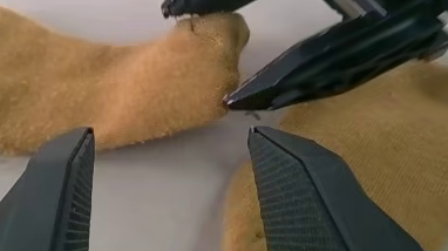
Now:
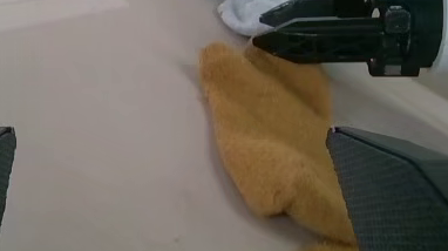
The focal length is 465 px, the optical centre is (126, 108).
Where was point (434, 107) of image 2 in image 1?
out of view
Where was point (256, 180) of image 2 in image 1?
hidden
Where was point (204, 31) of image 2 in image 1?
out of view
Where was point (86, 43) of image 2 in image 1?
out of view
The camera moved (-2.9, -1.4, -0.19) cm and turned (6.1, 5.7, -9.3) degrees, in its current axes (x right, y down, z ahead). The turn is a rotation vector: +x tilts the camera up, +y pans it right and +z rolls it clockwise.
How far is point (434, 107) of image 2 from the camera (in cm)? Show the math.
Match in image 1: out of view, so can't triangulate
Depth by eye ≈ 35.4 cm
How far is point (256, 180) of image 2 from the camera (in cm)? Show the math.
Match in image 1: hidden, so can't triangulate
Depth by eye ≈ 21.6 cm
